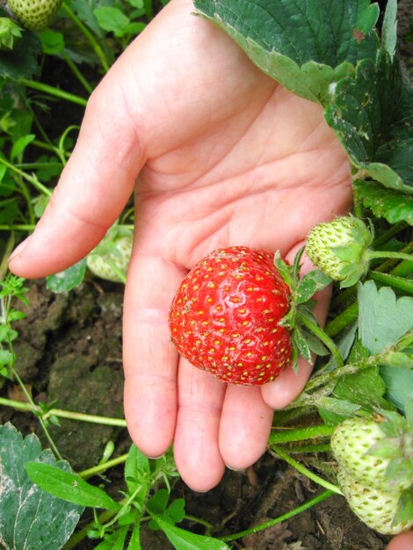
Okay, the unripe green strawberry @ (358, 449) versus the green leaf @ (69, 487): which one's closer to the camera?
Answer: unripe green strawberry
Tell me the distance from the camera to the surface at (166, 150). Report lengths in inches.
Answer: 14.1
Could you estimate how far the ripe red strawberry @ (234, 316) is from the camera? Report lengths in inches.
Answer: 12.6
Which is closest to the camera between the green calyx @ (304, 311) and the surface at (62, 436)?
Answer: green calyx @ (304, 311)
